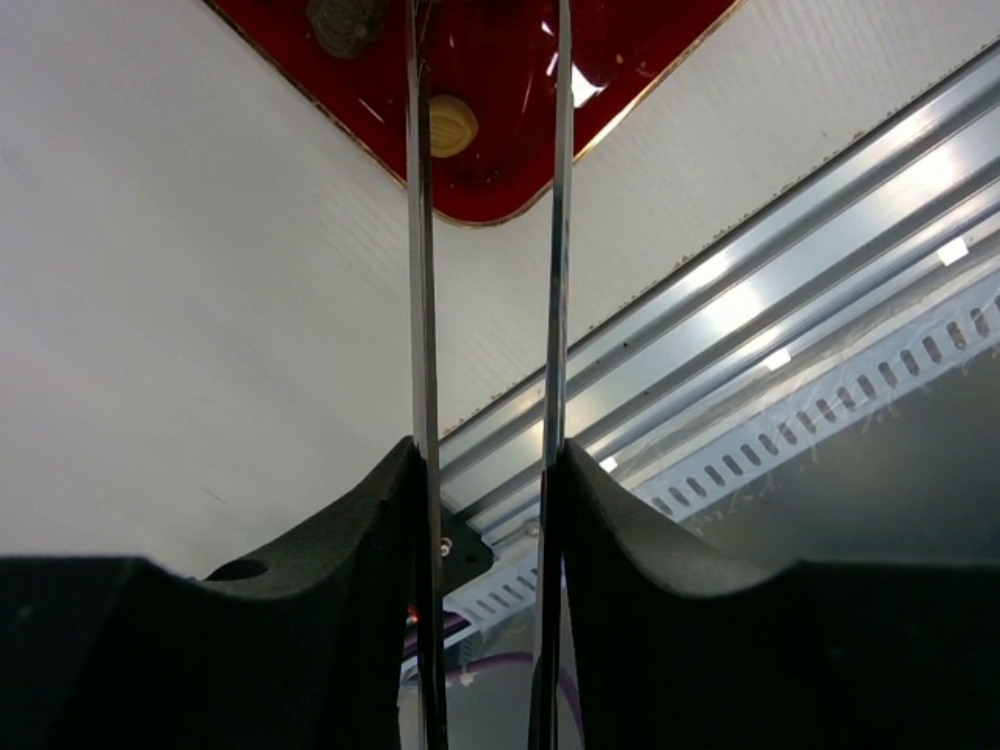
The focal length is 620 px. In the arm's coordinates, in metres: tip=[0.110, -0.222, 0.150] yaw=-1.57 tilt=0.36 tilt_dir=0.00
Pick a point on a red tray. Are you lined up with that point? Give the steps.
Red tray: at (491, 55)
Where the gripper would land: (490, 263)
Offset right in the image ≈ 0.000 m
Offset up in the image ≈ 0.082 m
Image right, in the arm's axes = (cos(yaw), sin(yaw)) = (cos(-1.57), sin(-1.57)) = (0.001, -1.000)
Image up, in the arm's axes = (-sin(yaw), cos(yaw)) = (1.000, 0.001)
Move = offset right × image right + offset up × image up = 0.000 × (0.001, -1.000) + 0.082 × (1.000, 0.001) = (0.082, 0.000) m
New position = tip + move = (0.110, -0.222) + (0.082, 0.000) = (0.192, -0.222) m
Distance to move = √(0.082² + 0.000²) = 0.082 m
Lined up (within 0.02 m)? 0.082 ≥ 0.02, so no
